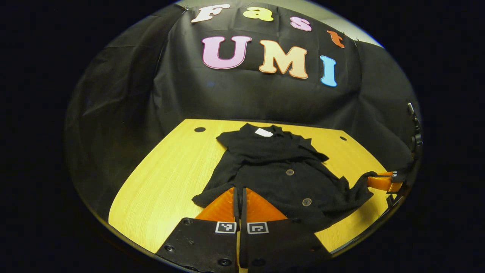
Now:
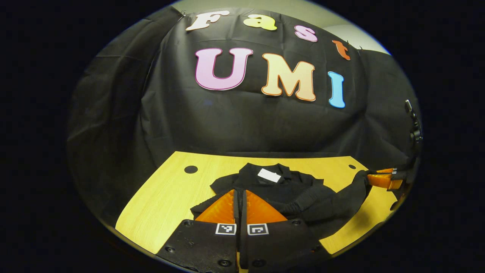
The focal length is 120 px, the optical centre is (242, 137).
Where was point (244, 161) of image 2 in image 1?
[244, 122]
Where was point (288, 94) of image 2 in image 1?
[282, 72]
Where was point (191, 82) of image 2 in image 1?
[199, 63]
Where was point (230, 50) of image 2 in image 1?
[232, 38]
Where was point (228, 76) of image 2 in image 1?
[231, 58]
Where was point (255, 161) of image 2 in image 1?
[253, 123]
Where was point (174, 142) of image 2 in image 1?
[184, 113]
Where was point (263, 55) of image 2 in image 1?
[261, 41]
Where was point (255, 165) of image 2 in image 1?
[253, 126]
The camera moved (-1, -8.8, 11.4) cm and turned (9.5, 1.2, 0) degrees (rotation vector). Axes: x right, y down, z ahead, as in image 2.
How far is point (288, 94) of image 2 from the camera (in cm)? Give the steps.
In image 1: (282, 72)
Lens distortion: too large to triangulate
Depth: about 55.3 cm
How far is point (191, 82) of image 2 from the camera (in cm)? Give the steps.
In image 1: (199, 63)
Lens distortion: too large to triangulate
Depth: about 51.1 cm
